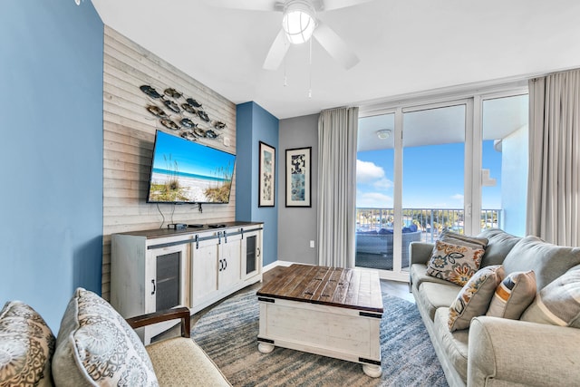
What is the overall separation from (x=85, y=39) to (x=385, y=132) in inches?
140

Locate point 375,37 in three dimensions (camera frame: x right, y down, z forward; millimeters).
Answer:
(760, -1384, 2156)

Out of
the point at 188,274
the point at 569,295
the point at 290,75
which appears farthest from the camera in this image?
the point at 290,75

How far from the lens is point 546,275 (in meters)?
1.28

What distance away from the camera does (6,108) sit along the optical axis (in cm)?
127

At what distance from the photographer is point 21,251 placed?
137cm

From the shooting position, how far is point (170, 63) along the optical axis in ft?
8.53

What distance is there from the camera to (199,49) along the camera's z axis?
235 cm

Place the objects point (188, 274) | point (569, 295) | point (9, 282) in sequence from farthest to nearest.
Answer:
point (188, 274) > point (9, 282) > point (569, 295)

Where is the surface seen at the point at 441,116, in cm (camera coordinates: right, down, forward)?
(214, -108, 342)

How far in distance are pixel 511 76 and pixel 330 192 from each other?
2549 millimetres

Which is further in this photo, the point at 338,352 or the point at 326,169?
the point at 326,169

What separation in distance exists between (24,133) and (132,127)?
918mm

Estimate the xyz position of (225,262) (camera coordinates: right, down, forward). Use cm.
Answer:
(-71, 76, 267)

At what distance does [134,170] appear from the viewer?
2.28 meters

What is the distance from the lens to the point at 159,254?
6.49ft

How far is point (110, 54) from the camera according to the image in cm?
206

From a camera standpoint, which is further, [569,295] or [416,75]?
[416,75]

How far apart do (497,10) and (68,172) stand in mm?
3360

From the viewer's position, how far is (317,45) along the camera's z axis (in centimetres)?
226

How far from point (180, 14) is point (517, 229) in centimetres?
431

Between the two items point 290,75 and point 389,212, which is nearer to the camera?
point 290,75

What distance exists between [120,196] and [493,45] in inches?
145
